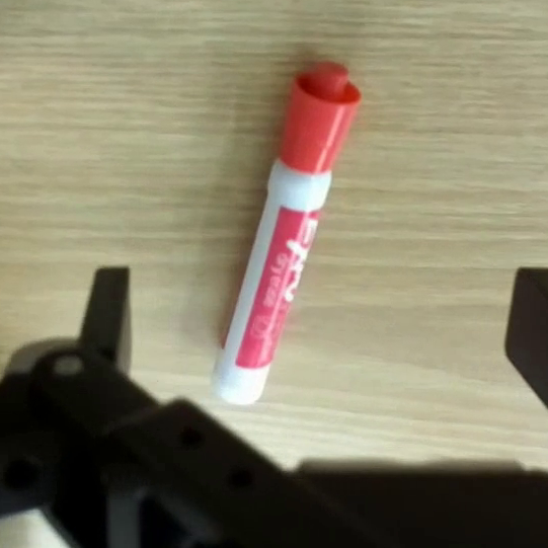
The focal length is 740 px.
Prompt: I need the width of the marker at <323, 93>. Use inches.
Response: 0.7 in

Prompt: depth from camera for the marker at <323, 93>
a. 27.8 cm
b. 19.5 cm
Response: b

